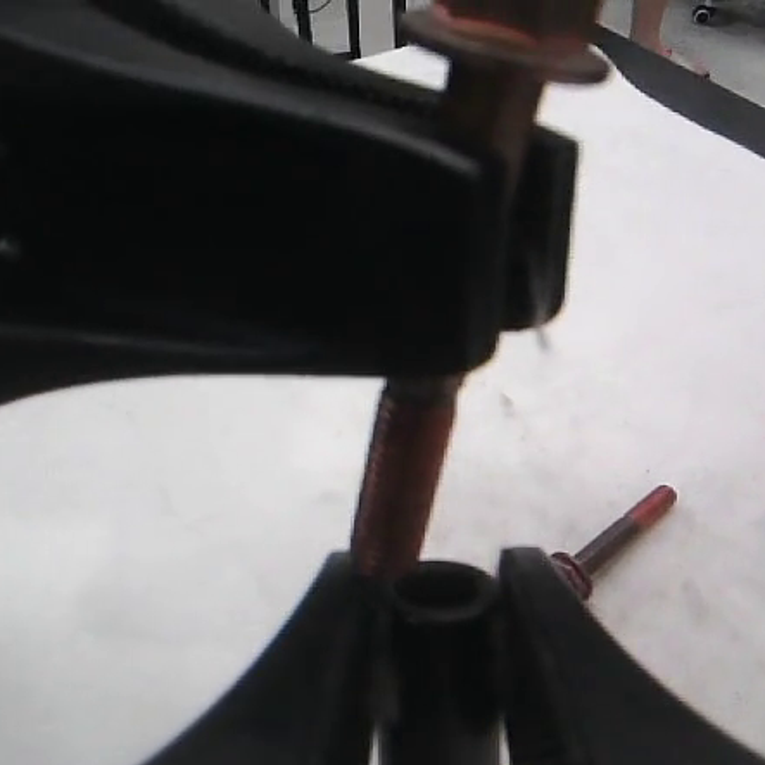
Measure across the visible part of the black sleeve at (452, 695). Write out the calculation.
True span ≈ 1.5 cm
Edges: (383, 693), (501, 697)
Span in the image = √((501 − 383)² + (697 − 693)²) = 118 px
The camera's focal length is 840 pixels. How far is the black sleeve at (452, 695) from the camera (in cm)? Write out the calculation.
Distance = focal length × true span / span in the image = 840 × 1.5 / 118 = 10.7 cm
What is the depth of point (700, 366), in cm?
42.8
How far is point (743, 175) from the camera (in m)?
0.57
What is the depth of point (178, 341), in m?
0.09
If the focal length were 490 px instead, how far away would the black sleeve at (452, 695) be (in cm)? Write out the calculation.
Distance = focal length × true span / span in the image = 490 × 1.5 / 118 = 6.2 cm
